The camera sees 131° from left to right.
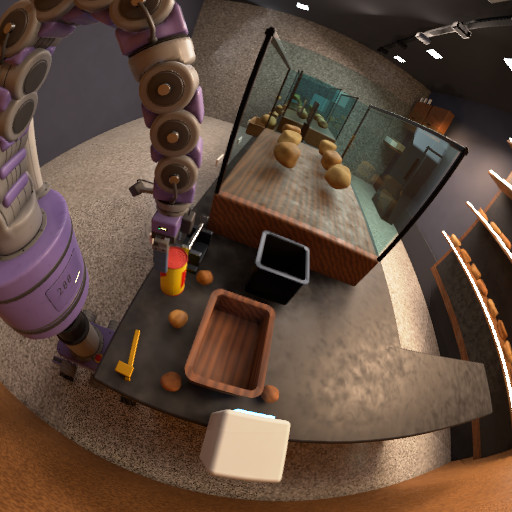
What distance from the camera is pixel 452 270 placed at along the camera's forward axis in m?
2.085

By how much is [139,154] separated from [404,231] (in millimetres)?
3361

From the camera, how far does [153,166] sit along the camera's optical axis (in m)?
2.631

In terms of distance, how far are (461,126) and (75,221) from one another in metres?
5.931

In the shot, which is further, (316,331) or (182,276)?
(316,331)

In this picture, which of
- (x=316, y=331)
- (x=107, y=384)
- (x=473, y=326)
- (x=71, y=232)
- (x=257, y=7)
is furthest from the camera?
(x=257, y=7)

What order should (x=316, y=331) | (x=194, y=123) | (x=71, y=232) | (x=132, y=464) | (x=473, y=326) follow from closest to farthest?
(x=194, y=123) → (x=71, y=232) → (x=316, y=331) → (x=132, y=464) → (x=473, y=326)

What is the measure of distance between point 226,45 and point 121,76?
268.4 centimetres

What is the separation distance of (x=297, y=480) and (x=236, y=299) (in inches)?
55.83

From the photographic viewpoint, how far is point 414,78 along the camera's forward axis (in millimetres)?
3176

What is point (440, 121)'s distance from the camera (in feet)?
8.684

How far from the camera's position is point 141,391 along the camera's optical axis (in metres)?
0.382

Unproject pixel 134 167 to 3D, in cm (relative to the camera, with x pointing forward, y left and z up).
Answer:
(249.4, 159.7, 116.3)

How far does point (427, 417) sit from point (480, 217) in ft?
7.505

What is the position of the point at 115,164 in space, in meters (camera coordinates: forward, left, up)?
(2.421, 1.880, 1.224)

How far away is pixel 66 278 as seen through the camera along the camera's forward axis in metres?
0.398

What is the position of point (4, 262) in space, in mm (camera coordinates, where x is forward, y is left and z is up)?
(247, 512, -13)

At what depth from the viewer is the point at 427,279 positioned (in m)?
2.767

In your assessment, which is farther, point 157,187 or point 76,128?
point 76,128

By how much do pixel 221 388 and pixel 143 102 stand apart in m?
0.492

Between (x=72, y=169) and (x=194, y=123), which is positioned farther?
(x=72, y=169)

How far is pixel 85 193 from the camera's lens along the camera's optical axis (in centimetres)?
191.7

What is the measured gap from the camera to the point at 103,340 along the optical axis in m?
0.841
